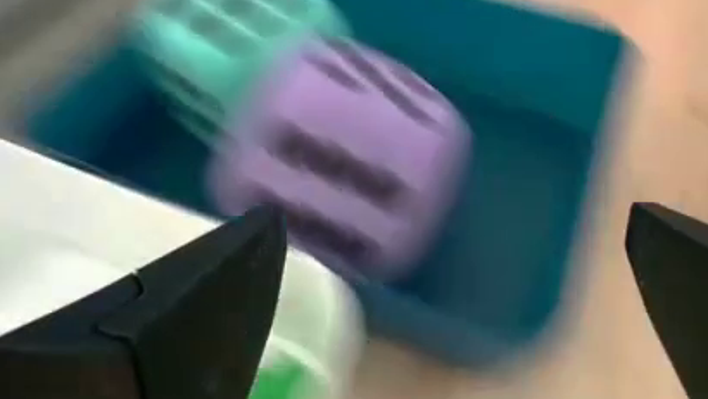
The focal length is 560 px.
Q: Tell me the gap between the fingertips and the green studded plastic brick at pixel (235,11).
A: 0.203 metres
